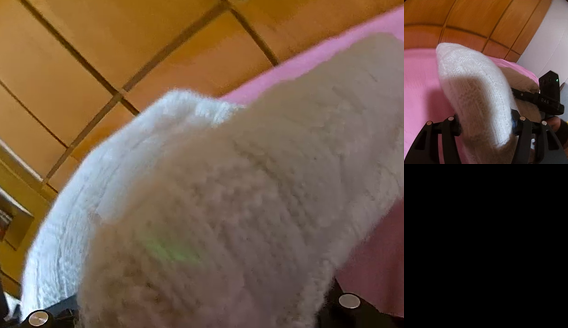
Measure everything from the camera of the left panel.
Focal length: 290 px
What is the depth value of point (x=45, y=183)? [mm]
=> 1180 millimeters
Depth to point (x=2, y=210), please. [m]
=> 2.376 meters
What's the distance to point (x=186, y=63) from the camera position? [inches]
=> 23.7 inches
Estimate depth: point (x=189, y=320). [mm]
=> 67 millimeters
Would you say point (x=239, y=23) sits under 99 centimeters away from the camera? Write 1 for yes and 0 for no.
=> 1
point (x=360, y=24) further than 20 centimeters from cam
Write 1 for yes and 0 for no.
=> 1
